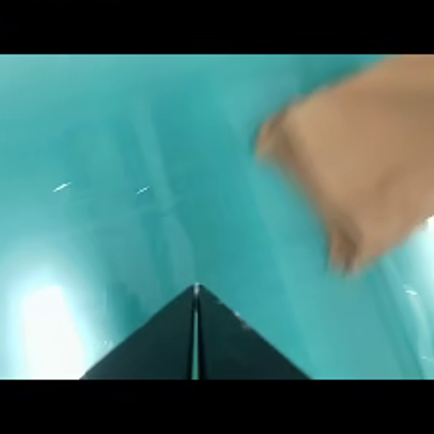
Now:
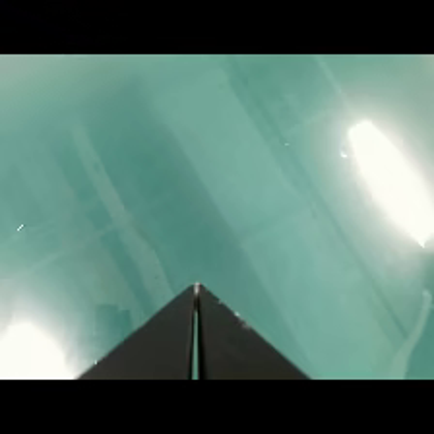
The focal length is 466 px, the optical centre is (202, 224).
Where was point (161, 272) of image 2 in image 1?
[267, 261]
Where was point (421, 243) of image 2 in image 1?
out of view
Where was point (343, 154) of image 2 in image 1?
out of view
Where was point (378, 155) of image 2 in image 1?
out of view
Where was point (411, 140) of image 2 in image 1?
out of view
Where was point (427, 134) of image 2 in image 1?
out of view
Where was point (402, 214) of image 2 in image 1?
out of view
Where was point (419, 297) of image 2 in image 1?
out of view
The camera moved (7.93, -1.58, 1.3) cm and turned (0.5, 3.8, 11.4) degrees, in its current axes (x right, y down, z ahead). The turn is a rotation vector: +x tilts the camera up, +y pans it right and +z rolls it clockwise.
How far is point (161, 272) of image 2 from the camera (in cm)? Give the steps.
Match in image 1: (267, 261)
Lens distortion: small
Without the rotation = (267, 261) rotated by (-0.5, -3.8, -11.4) degrees = (242, 254)
Disparity in x = 242 − 161 = 81 px
Pixels from centre = 242 − 202 = 40 px
Depth = (focal length × move right − pixels from centre × move ahead) / disparity = (466 × 7.93 − 40 × 1.3) / 81 = (3695.38 − 52) / 81 = 3643.38 / 81 = 45.0 cm
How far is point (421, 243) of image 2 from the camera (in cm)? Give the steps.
Match in image 1: out of view, so can't triangulate
Depth by eye ≈ 48.8 cm
